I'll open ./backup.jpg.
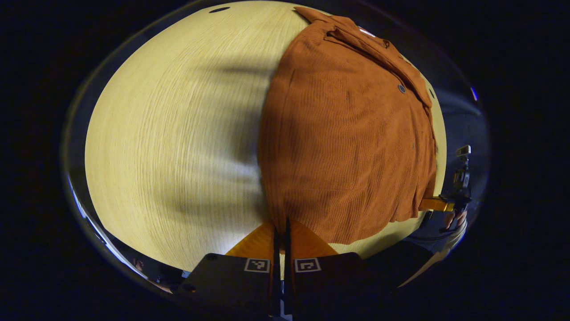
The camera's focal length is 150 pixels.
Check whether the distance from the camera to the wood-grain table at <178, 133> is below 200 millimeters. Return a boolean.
True
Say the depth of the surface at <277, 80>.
Around 113 millimeters.
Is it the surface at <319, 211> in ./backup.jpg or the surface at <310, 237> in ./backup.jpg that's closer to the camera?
The surface at <310, 237> in ./backup.jpg.
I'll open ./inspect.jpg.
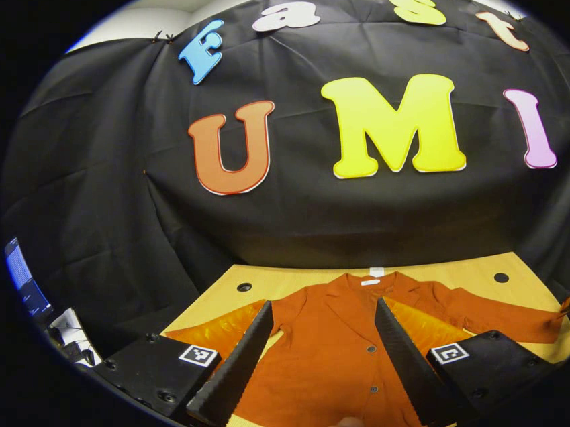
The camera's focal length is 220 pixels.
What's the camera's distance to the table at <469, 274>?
Around 418 millimeters.
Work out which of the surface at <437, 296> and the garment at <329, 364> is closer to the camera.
The garment at <329, 364>.
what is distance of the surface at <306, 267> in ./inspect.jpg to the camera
Around 693 millimeters.
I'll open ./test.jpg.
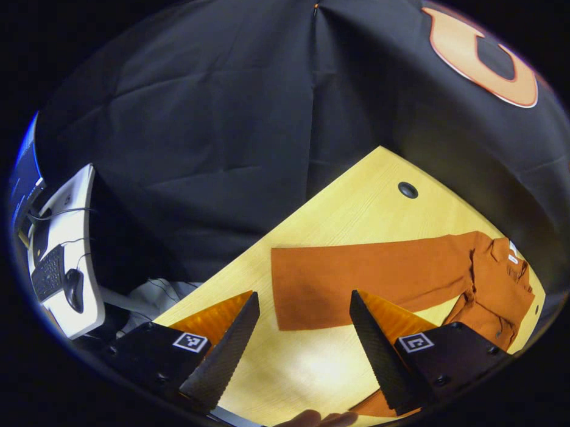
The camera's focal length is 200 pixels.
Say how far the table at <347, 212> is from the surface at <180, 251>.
Around 779 millimeters.
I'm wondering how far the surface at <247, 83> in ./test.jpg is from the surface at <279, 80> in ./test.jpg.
Around 79 millimeters.
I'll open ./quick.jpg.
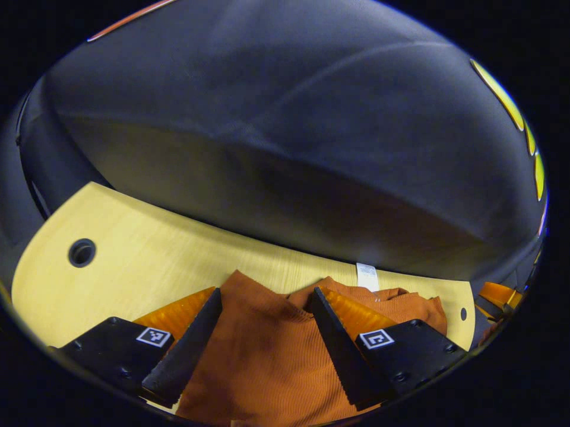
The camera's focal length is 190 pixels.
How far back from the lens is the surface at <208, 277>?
Around 205 millimeters.
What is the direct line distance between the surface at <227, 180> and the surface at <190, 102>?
Around 77 millimeters.
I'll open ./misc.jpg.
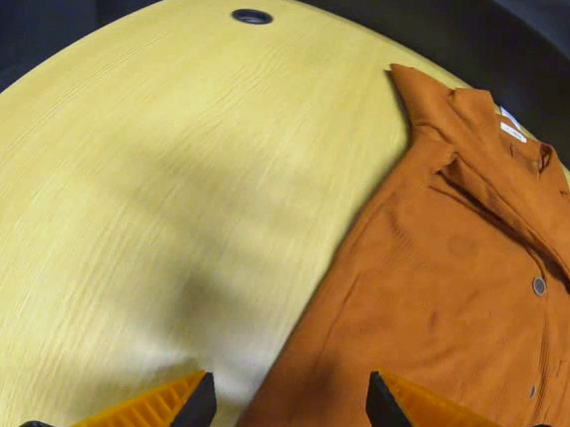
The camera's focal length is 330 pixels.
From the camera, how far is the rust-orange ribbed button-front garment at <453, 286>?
Around 222 millimeters.
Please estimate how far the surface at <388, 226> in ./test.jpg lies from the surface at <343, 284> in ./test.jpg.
Around 148 millimeters.
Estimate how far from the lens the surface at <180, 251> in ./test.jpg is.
Around 785 millimeters.
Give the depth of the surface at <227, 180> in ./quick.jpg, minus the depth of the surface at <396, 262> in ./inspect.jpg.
-417 millimeters.
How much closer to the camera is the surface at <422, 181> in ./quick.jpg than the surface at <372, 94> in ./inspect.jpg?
290 millimeters.
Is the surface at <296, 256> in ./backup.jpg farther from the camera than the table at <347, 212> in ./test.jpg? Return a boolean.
False
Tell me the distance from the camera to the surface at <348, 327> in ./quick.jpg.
Around 87 millimeters.
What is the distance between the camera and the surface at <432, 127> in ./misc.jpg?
Around 281 millimeters.
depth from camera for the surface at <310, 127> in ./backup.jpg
Around 124 millimeters.
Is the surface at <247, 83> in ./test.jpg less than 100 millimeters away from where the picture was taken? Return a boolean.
False
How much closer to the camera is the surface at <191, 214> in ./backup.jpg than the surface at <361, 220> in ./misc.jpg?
111 millimeters.
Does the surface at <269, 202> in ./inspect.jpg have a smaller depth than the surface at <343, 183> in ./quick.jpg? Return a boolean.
False
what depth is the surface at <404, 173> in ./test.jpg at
Around 412 millimeters.
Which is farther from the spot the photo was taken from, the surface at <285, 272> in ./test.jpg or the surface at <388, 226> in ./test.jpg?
The surface at <388, 226> in ./test.jpg.
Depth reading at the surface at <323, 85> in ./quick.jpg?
Around 83 millimeters.
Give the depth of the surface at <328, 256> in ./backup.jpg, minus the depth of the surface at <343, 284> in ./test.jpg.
-167 millimeters.
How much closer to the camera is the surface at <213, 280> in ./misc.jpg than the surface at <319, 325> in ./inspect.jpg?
254 millimeters.
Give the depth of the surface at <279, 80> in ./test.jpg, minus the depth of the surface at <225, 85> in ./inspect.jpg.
-189 millimeters.
